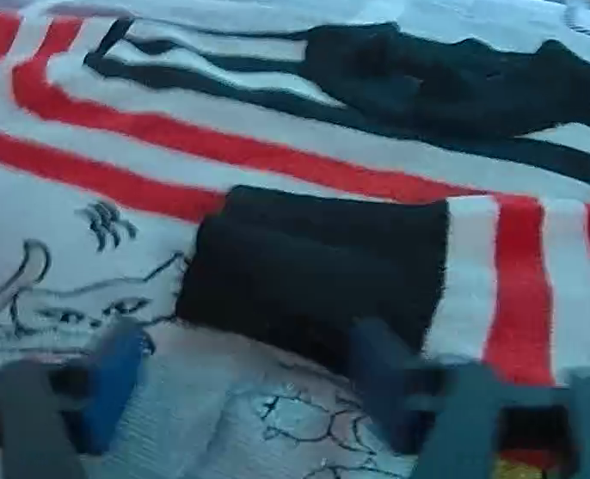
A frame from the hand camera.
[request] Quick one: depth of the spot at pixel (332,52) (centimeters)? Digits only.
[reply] 31.6
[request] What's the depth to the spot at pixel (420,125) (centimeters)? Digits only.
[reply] 26.1
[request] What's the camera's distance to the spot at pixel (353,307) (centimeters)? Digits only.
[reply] 18.0
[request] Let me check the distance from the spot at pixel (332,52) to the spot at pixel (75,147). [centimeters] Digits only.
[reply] 14.1
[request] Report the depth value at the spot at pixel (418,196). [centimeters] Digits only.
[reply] 22.3
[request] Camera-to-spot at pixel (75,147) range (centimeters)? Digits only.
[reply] 24.9
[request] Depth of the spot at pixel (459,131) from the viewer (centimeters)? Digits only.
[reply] 25.8
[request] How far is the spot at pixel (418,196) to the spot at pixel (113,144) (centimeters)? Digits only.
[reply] 12.3
